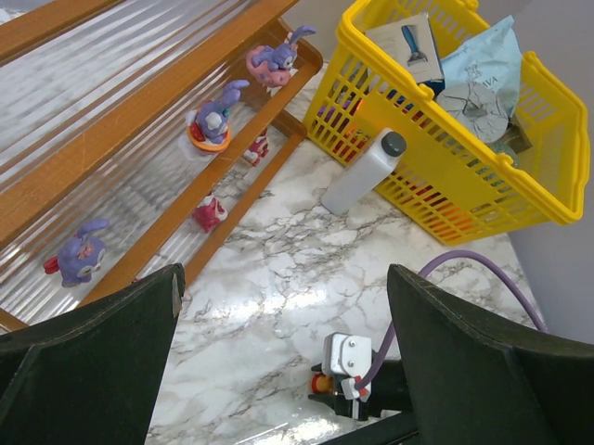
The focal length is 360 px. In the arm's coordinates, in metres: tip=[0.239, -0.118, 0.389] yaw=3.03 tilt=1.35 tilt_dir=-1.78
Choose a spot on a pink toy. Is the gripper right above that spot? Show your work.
Pink toy: at (209, 214)
Going straight down, the gripper lands at: (175, 361)
Offset right in the image ≈ 0.011 m
Offset up in the image ≈ 0.178 m
Image right, in the arm's axes = (cos(yaw), sin(yaw)) = (cos(3.03), sin(3.03)) = (-0.994, 0.111)
Image up, in the arm's axes = (-sin(yaw), cos(yaw)) = (-0.111, -0.994)
Move = offset right * image right + offset up * image up = 0.011 * (-0.994, 0.111) + 0.178 * (-0.111, -0.994) = (-0.031, -0.176) m
New position = tip + move = (0.239, -0.118) + (-0.031, -0.176) = (0.208, -0.294) m
Length of the move = sqrt((-0.031)^2 + (-0.176)^2) = 0.179 m
Lined up (within 0.02 m)? 0.179 >= 0.02, so no
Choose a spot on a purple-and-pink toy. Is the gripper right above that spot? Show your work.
Purple-and-pink toy: at (274, 60)
Going straight down, the gripper lands at: (175, 361)
Offset right in the image ≈ 0.049 m
Offset up in the image ≈ 0.343 m
Image right, in the arm's axes = (cos(yaw), sin(yaw)) = (cos(3.03), sin(3.03)) = (-0.994, 0.111)
Image up, in the arm's axes = (-sin(yaw), cos(yaw)) = (-0.111, -0.994)
Move = offset right * image right + offset up * image up = 0.049 * (-0.994, 0.111) + 0.343 * (-0.111, -0.994) = (-0.087, -0.336) m
New position = tip + move = (0.239, -0.118) + (-0.087, -0.336) = (0.152, -0.454) m
Length of the move = sqrt((-0.087)^2 + (-0.336)^2) = 0.347 m
Lined up (within 0.02 m)? 0.347 >= 0.02, so no
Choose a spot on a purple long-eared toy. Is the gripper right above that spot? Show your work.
Purple long-eared toy: at (79, 255)
Going straight down, the gripper lands at: (175, 361)
Offset right in the image ≈ -0.100 m
Offset up in the image ≈ 0.051 m
Image right, in the arm's axes = (cos(yaw), sin(yaw)) = (cos(3.03), sin(3.03)) = (-0.994, 0.111)
Image up, in the arm's axes = (-sin(yaw), cos(yaw)) = (-0.111, -0.994)
Move = offset right * image right + offset up * image up = -0.100 * (-0.994, 0.111) + 0.051 * (-0.111, -0.994) = (0.094, -0.062) m
New position = tip + move = (0.239, -0.118) + (0.094, -0.062) = (0.333, -0.180) m
Length of the move = sqrt(0.094^2 + (-0.062)^2) = 0.113 m
Lined up (within 0.02 m)? 0.113 >= 0.02, so no
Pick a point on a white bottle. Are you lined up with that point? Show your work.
White bottle: at (364, 172)
Going straight down, the gripper lands at: (175, 361)
Offset right in the image ≈ 0.217 m
Offset up in the image ≈ 0.258 m
Image right, in the arm's axes = (cos(yaw), sin(yaw)) = (cos(3.03), sin(3.03)) = (-0.994, 0.111)
Image up, in the arm's axes = (-sin(yaw), cos(yaw)) = (-0.111, -0.994)
Move = offset right * image right + offset up * image up = 0.217 * (-0.994, 0.111) + 0.258 * (-0.111, -0.994) = (-0.244, -0.232) m
New position = tip + move = (0.239, -0.118) + (-0.244, -0.232) = (-0.005, -0.350) m
Length of the move = sqrt((-0.244)^2 + (-0.232)^2) = 0.337 m
Lined up (within 0.02 m)? 0.337 >= 0.02, so no
